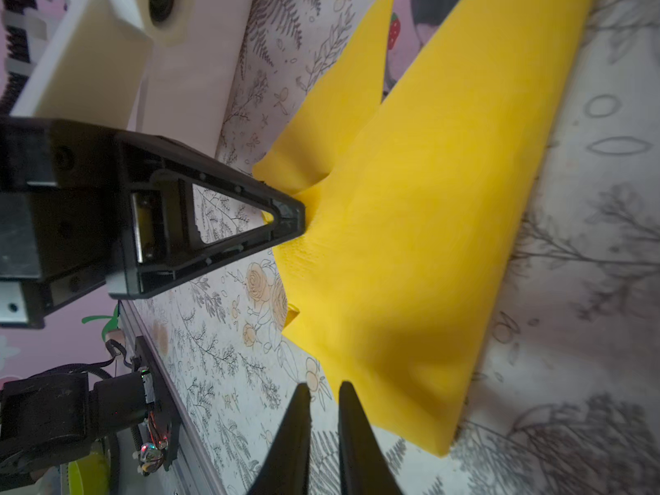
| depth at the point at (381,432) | 0.128 meters |
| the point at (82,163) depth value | 0.093 meters |
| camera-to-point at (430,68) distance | 0.094 meters |
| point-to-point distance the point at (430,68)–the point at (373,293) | 0.077 meters |
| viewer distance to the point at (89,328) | 0.578 meters |
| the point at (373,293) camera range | 0.108 meters |
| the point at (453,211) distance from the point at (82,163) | 0.127 meters |
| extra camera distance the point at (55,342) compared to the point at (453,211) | 0.452 meters |
